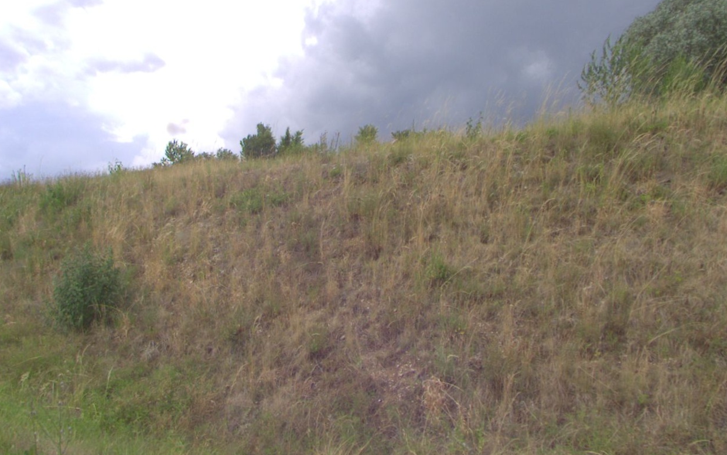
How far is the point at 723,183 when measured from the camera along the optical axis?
709cm

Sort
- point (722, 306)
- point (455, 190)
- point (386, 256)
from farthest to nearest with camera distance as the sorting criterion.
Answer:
point (455, 190) → point (386, 256) → point (722, 306)

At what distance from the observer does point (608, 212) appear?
7083 mm

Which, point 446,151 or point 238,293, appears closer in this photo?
point 238,293

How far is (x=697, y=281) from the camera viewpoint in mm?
5953

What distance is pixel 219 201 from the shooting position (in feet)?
35.3

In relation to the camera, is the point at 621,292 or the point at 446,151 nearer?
the point at 621,292

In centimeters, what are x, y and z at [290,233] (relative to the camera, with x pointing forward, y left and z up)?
(887, 114, -9)

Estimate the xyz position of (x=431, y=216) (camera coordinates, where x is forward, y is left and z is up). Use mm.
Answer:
(8075, -930, 141)

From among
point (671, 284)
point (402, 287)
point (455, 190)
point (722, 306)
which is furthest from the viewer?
point (455, 190)

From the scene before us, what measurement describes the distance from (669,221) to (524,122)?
342cm

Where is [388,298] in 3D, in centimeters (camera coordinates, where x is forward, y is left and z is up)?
(691, -28, -82)

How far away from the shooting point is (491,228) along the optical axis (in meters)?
7.53

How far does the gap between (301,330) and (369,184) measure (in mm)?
3430

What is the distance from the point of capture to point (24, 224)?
12.8 metres

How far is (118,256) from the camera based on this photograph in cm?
994

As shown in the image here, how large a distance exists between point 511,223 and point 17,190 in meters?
14.3

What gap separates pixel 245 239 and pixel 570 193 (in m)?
4.89

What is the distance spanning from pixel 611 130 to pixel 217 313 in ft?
19.9

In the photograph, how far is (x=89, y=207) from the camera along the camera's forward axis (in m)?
12.2

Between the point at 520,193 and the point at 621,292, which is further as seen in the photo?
the point at 520,193

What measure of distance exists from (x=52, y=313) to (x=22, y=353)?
1819 mm

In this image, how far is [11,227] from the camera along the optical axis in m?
13.1
